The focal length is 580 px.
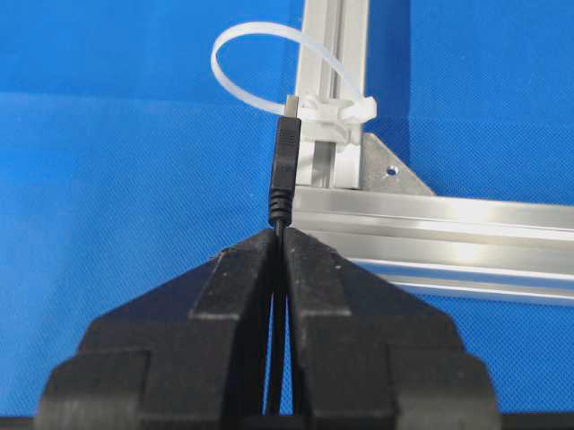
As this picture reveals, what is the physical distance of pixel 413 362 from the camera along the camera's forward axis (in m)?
0.071

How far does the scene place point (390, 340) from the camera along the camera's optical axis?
7.6 cm

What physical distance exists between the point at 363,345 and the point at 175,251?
171 millimetres

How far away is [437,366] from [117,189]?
20.5 cm

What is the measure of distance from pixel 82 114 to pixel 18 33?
0.220 feet

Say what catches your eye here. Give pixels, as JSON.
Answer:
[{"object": "wire", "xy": [285, 171]}]

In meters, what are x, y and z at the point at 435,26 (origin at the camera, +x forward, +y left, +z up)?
(0.289, -0.075, 0.098)

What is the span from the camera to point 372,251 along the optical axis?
0.207m

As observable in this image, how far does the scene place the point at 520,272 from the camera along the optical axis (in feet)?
0.658

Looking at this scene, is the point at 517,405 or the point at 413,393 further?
the point at 517,405

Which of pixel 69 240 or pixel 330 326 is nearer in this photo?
pixel 330 326

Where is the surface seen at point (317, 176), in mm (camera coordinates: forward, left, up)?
(223, -13, 18)

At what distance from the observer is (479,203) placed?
0.699 feet

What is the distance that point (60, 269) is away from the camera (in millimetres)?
236

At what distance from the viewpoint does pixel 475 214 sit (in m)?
0.212

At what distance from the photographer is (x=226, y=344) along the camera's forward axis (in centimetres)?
7.4

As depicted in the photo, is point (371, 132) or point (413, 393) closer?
point (413, 393)

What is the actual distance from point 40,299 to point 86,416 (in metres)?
0.183
